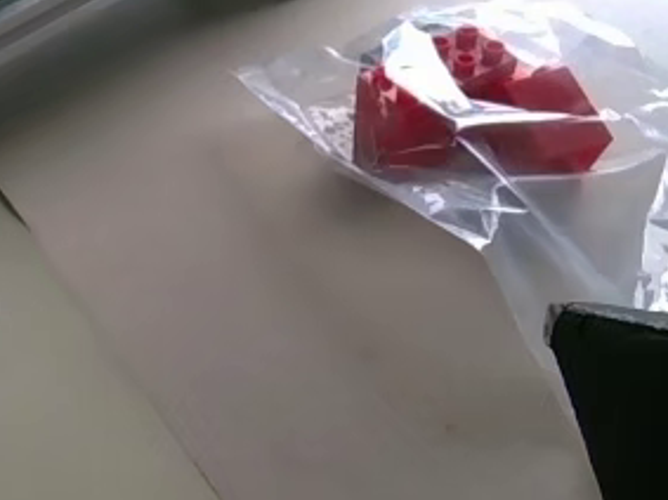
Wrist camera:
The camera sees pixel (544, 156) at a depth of 35 cm.
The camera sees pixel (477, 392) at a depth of 30 cm.
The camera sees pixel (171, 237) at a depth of 35 cm.
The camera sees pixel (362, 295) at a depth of 33 cm.
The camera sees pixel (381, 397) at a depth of 29 cm.
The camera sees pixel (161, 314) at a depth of 32 cm.
